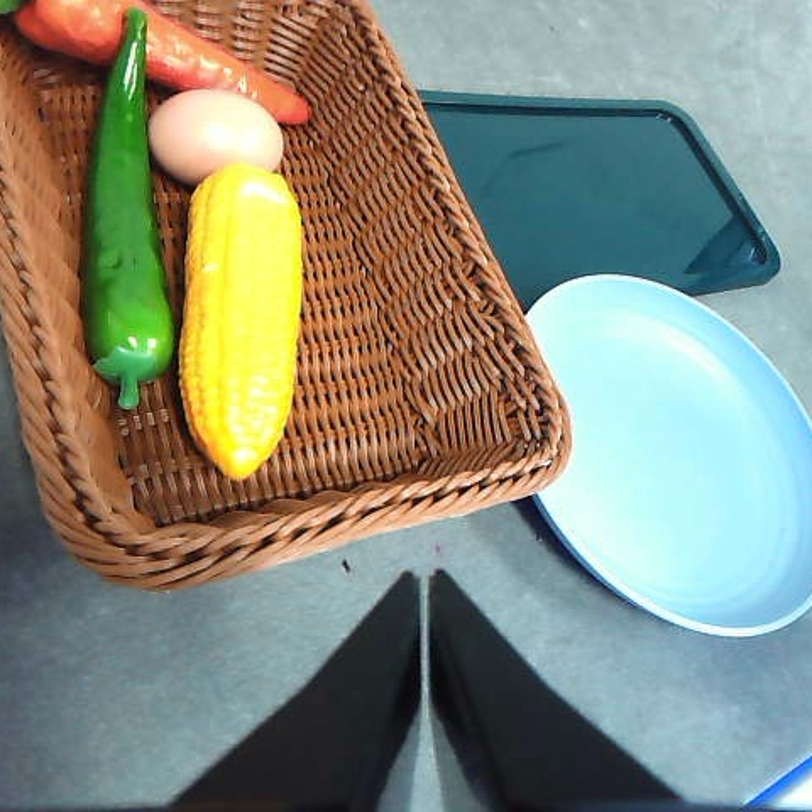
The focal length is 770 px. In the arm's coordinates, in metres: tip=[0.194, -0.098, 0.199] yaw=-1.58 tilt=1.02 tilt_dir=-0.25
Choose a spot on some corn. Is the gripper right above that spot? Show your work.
Corn: at (241, 315)
Where the gripper would land: (241, 787)
Offset right in the image: about -0.031 m
Offset up in the image: about 0.150 m
Image right, in the arm's axes = (cos(yaw), sin(yaw)) = (cos(-1.58), sin(-1.58)) = (-0.009, -1.000)
Image up, in the arm's axes = (-sin(yaw), cos(yaw)) = (1.000, -0.009)
Move = offset right * image right + offset up * image up = -0.031 * (-0.009, -1.000) + 0.150 * (1.000, -0.009) = (0.150, 0.030) m
Target = tip + move = (0.194, -0.098) + (0.150, 0.030) = (0.344, -0.068) m
Distance to move = sqrt(0.150^2 + 0.030^2) = 0.153 m
Lined up (within 0.02 m)? 0.153 >= 0.02, so no
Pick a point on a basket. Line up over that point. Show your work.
Basket: at (430, 362)
Where the gripper would land: (241, 787)
Offset right in the image: about 0.058 m
Offset up in the image: about 0.176 m
Image right, in the arm's axes = (cos(yaw), sin(yaw)) = (cos(-1.58), sin(-1.58)) = (-0.009, -1.000)
Image up, in the arm's axes = (-sin(yaw), cos(yaw)) = (1.000, -0.009)
Move = offset right * image right + offset up * image up = 0.058 * (-0.009, -1.000) + 0.176 * (1.000, -0.009) = (0.175, -0.060) m
Target = tip + move = (0.194, -0.098) + (0.175, -0.060) = (0.369, -0.158) m
Distance to move = sqrt(0.175^2 + (-0.060)^2) = 0.185 m
Lined up before the move (within 0.02 m)? 0.185 >= 0.02, so no
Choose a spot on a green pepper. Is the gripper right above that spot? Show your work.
Green pepper: at (122, 254)
Where the gripper would land: (241, 787)
Offset right in the image: about -0.078 m
Offset up in the image: about 0.176 m
Image right, in the arm's axes = (cos(yaw), sin(yaw)) = (cos(-1.58), sin(-1.58)) = (-0.009, -1.000)
Image up, in the arm's axes = (-sin(yaw), cos(yaw)) = (1.000, -0.009)
Move = offset right * image right + offset up * image up = -0.078 * (-0.009, -1.000) + 0.176 * (1.000, -0.009) = (0.177, 0.076) m
Target = tip + move = (0.194, -0.098) + (0.177, 0.076) = (0.371, -0.022) m
Distance to move = sqrt(0.177^2 + 0.076^2) = 0.193 m
Lined up (within 0.02 m)? 0.193 >= 0.02, so no
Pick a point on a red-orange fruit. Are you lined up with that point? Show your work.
Red-orange fruit: at (161, 44)
Where the gripper would land: (241, 787)
Offset right in the image: about -0.086 m
Offset up in the image: about 0.288 m
Image right, in the arm's axes = (cos(yaw), sin(yaw)) = (cos(-1.58), sin(-1.58)) = (-0.009, -1.000)
Image up, in the arm's axes = (-sin(yaw), cos(yaw)) = (1.000, -0.009)
Move = offset right * image right + offset up * image up = -0.086 * (-0.009, -1.000) + 0.288 * (1.000, -0.009) = (0.289, 0.083) m
Target = tip + move = (0.194, -0.098) + (0.289, 0.083) = (0.483, -0.015) m
Distance to move = sqrt(0.289^2 + 0.083^2) = 0.301 m
Lined up (within 0.02 m)? 0.301 >= 0.02, so no
